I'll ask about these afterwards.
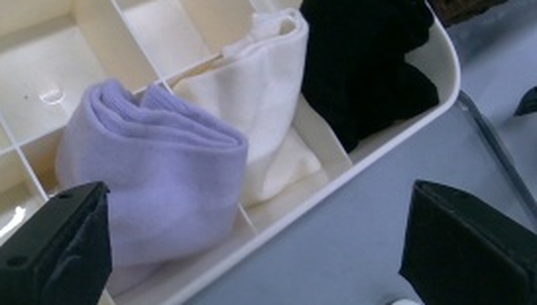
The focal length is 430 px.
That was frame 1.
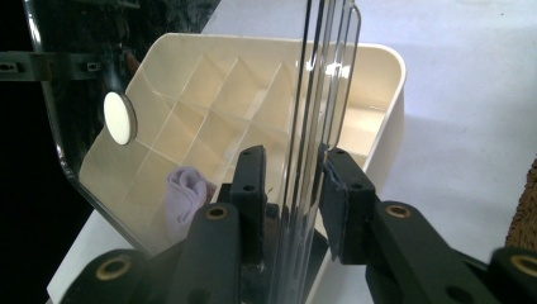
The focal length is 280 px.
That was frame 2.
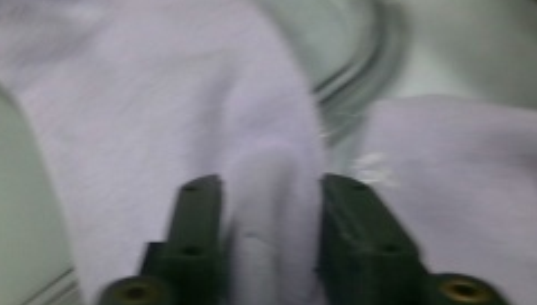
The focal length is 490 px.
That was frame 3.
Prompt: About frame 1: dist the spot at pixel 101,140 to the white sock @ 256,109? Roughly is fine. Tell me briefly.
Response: About 64 millimeters apart.

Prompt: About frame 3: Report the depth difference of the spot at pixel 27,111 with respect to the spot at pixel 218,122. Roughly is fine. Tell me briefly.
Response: 28 millimeters behind.

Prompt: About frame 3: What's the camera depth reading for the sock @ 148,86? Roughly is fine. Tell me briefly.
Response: Roughly 138 millimeters.

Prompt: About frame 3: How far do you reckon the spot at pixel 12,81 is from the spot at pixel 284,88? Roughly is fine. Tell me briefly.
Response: Approximately 96 millimeters.

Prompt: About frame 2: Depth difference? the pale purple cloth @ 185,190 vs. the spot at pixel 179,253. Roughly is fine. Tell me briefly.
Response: 164 millimeters, approximately.

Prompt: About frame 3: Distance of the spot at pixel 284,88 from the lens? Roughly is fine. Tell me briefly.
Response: Approximately 116 millimeters.

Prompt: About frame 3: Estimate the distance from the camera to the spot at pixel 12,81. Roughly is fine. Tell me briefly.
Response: About 155 millimeters from the camera.

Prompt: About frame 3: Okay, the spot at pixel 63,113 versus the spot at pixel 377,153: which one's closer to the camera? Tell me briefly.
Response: The spot at pixel 377,153, by the look of it.

